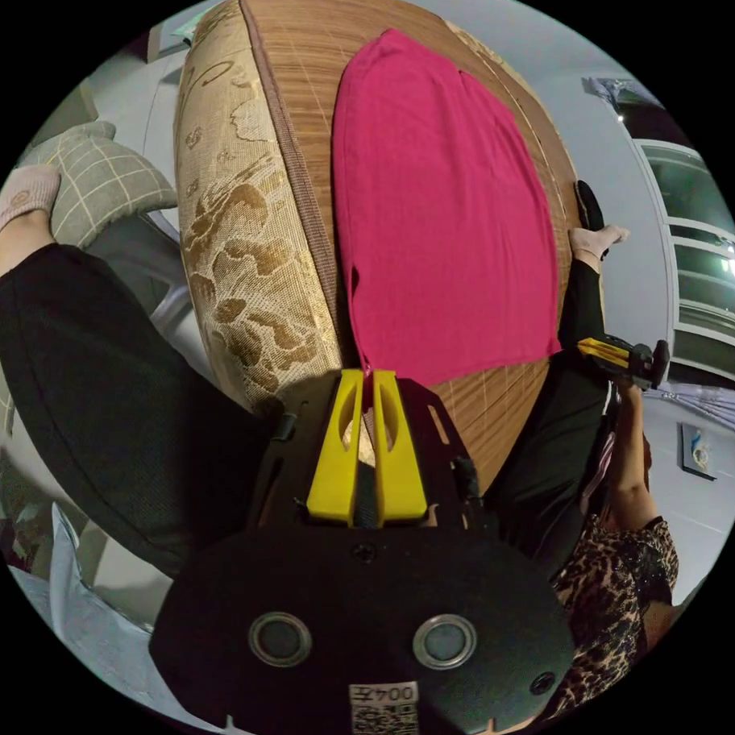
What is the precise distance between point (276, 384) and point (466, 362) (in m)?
0.334

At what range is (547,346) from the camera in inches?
24.56

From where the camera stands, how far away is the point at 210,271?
0.785 feet

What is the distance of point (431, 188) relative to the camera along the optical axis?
306 mm

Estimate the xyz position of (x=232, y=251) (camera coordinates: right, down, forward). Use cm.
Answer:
(-16.1, -14.0, 22.4)

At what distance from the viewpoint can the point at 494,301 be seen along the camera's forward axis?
42.8 cm

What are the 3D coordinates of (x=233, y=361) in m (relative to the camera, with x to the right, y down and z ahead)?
(-0.182, -0.009, 0.277)

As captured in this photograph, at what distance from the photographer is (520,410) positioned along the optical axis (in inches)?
23.81

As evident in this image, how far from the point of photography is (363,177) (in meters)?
0.251

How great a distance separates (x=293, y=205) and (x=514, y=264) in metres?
0.502

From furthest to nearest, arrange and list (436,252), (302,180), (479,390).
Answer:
(479,390) > (436,252) > (302,180)

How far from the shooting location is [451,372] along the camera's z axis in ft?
1.289

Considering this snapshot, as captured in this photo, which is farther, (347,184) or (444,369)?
(444,369)

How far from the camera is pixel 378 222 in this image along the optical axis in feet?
0.903

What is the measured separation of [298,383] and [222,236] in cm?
21.0

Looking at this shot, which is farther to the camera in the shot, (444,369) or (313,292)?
(444,369)

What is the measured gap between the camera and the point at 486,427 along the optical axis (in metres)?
0.502

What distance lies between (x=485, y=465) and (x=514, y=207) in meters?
0.703

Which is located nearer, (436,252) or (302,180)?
(302,180)

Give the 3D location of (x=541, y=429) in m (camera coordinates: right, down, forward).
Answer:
(0.601, 0.206, 0.628)

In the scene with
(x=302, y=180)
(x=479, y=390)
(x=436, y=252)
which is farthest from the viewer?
(x=479, y=390)

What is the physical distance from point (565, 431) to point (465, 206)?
2.423 feet

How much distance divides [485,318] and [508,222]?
27.3 cm
